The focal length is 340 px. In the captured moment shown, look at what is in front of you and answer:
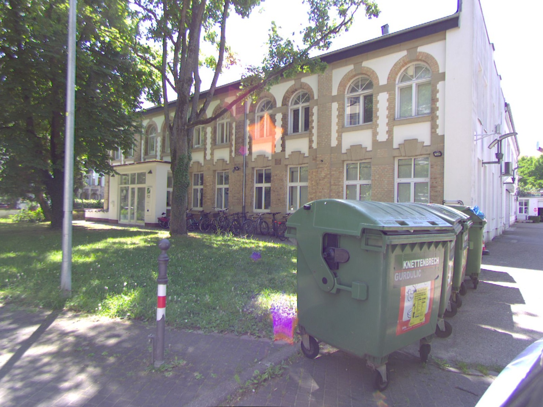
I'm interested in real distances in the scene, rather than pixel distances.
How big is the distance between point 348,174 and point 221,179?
27.8 ft

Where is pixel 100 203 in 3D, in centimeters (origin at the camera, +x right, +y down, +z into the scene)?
(-1711, 2, 3256)

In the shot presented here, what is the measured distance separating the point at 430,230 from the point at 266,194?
17.6 m

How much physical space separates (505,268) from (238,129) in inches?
516

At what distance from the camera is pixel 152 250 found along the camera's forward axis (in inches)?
330

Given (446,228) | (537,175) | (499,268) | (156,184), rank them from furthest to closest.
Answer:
1. (537,175)
2. (156,184)
3. (499,268)
4. (446,228)

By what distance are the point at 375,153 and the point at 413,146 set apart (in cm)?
141

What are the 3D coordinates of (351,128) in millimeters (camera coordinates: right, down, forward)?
(3288, -3025, 14235)

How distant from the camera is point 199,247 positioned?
9148 mm

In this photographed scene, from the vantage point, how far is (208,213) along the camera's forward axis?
16745 mm

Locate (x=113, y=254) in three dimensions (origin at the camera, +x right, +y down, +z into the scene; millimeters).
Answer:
(-3680, 1144, 7602)

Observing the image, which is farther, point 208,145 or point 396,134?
point 208,145

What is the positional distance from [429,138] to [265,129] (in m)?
7.70

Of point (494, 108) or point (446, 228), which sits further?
point (494, 108)

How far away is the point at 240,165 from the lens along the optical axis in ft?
58.2

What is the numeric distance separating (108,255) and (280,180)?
32.9ft

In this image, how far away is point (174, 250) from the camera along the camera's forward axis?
8.32m

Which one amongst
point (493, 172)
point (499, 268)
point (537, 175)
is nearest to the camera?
point (499, 268)

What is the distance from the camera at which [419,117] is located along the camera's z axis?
12.7 metres

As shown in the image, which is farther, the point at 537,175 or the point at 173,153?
the point at 537,175

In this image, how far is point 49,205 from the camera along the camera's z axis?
47.4 ft

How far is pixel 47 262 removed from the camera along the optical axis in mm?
6425

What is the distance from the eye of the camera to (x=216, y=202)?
19285 millimetres
